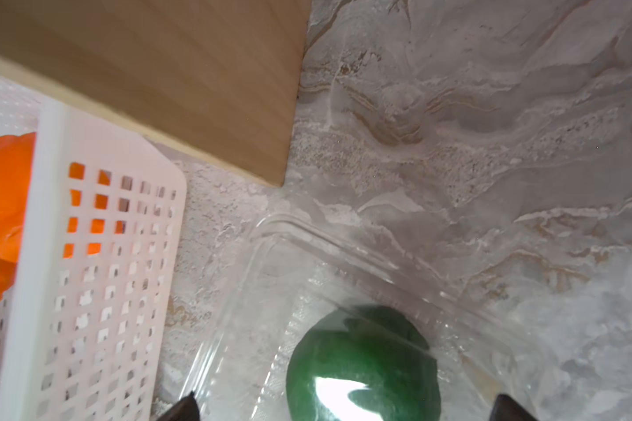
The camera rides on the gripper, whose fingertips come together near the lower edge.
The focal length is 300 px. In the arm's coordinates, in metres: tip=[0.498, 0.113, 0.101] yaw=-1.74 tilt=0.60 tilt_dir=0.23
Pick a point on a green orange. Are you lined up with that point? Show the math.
Green orange: pixel (398, 352)
Going straight down, the gripper lands at: (358, 385)
Offset right in the picture ~ 0.016 m
Offset up in the picture ~ 0.012 m
Picture right, in the arm's axes = (cos(yaw), sin(yaw)) = (cos(-1.74), sin(-1.74)) = (-0.168, -0.986)
Picture up, in the arm's axes = (-sin(yaw), cos(yaw)) = (0.986, -0.168)
Move = offset right * picture right + offset up * picture up = 0.016 * (-0.168, -0.986) + 0.012 * (0.986, -0.168) = (0.009, -0.018) m
Target = tip + move = (0.498, 0.113) + (0.009, -0.018) = (0.507, 0.095) m
Length of the move = sqrt(0.009**2 + (-0.018)**2) = 0.02012 m
Lined up (within 0.02 m)? 0.02012 >= 0.02, so no
